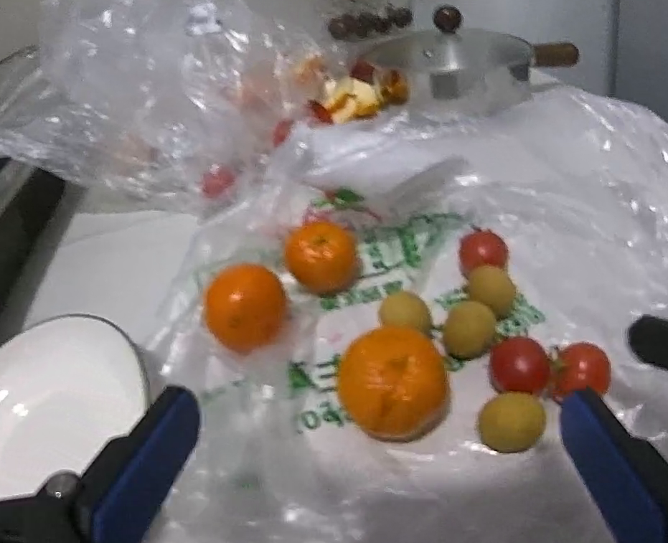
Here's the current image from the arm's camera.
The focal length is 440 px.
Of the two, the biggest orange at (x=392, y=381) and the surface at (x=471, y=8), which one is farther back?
the surface at (x=471, y=8)
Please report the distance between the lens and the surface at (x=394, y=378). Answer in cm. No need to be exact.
around 16 centimeters
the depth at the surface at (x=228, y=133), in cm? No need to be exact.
around 33 centimeters
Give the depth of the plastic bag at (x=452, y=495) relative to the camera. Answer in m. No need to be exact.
around 0.15 meters
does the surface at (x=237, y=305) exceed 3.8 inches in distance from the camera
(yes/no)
yes
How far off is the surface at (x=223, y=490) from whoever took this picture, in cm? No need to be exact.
around 17 centimeters
